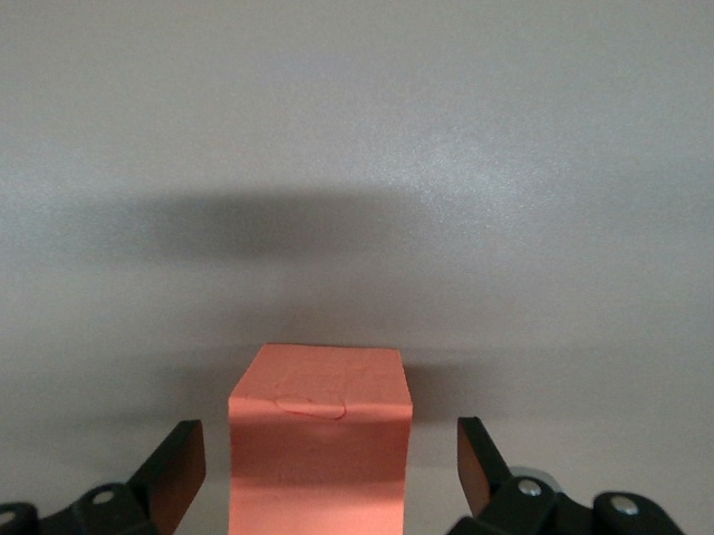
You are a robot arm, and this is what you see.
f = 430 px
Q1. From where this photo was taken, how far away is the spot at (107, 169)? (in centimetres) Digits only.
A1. 19.3

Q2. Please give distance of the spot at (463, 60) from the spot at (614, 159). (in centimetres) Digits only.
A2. 8.0

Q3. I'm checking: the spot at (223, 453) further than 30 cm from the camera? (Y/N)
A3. N.

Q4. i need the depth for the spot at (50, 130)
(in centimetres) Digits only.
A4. 19.0

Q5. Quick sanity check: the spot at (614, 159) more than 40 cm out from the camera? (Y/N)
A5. N.

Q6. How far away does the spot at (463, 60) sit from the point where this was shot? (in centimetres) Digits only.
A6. 18.5

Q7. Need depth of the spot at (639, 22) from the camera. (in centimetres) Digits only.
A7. 18.2

